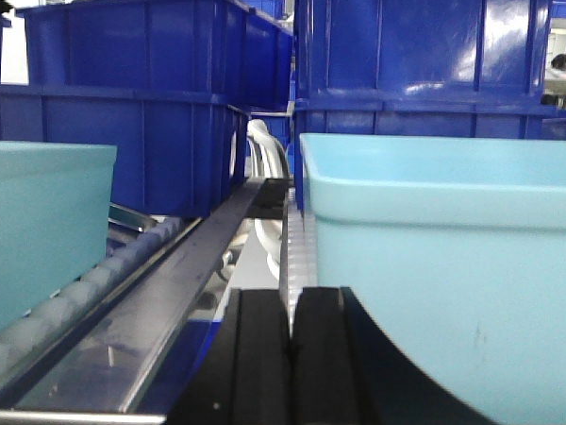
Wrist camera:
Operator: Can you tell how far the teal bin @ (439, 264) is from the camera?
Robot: 0.226 meters
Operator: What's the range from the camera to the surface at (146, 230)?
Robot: 0.585 meters
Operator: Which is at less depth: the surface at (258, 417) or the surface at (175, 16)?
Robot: the surface at (258, 417)
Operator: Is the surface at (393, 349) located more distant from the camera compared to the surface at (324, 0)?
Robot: no
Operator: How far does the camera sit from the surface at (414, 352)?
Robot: 0.249 meters
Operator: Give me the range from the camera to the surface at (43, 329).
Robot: 0.336 meters
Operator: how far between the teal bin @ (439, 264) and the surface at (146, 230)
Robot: 0.435 meters
